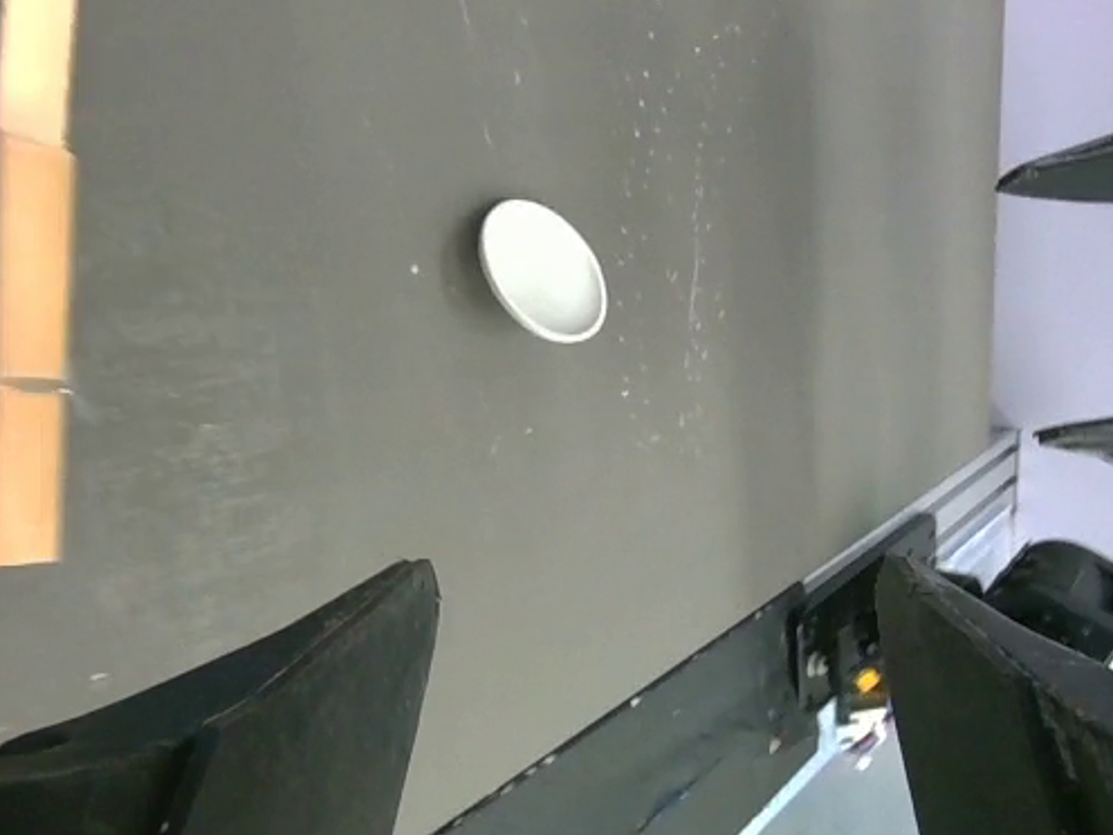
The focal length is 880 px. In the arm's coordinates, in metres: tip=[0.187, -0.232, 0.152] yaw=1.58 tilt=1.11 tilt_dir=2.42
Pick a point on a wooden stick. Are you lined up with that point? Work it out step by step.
Wooden stick: pixel (14, 360)
Going straight down, the gripper lands at: (234, 496)
Offset right in the picture ≈ -0.053 m
Offset up in the picture ≈ 0.037 m
Picture right, in the arm's axes = (cos(yaw), sin(yaw)) = (cos(1.58), sin(1.58)) = (-0.009, 1.000)
Picture up, in the arm's axes = (-sin(yaw), cos(yaw)) = (-1.000, -0.009)
Move = offset right · picture right + offset up · picture up = -0.053 · (-0.009, 1.000) + 0.037 · (-1.000, -0.009) = (-0.037, -0.053) m
New position = tip + move = (0.187, -0.232) + (-0.037, -0.053) = (0.150, -0.285) m
Distance to move = √((-0.037)² + (-0.053)²) = 0.065 m
Lined up (within 0.02 m)? 0.065 ≥ 0.02, so no
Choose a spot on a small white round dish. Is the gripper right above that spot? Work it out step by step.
Small white round dish: pixel (541, 270)
Going straight down, the gripper lands at: (234, 496)
Offset right in the picture ≈ 0.108 m
Offset up in the picture ≈ 0.064 m
Picture right, in the arm's axes = (cos(yaw), sin(yaw)) = (cos(1.58), sin(1.58)) = (-0.009, 1.000)
Picture up, in the arm's axes = (-sin(yaw), cos(yaw)) = (-1.000, -0.009)
Move = offset right · picture right + offset up · picture up = 0.108 · (-0.009, 1.000) + 0.064 · (-1.000, -0.009) = (-0.065, 0.107) m
New position = tip + move = (0.187, -0.232) + (-0.065, 0.107) = (0.122, -0.125) m
Distance to move = √((-0.065)² + 0.107²) = 0.125 m
Lined up (within 0.02 m)? 0.125 ≥ 0.02, so no
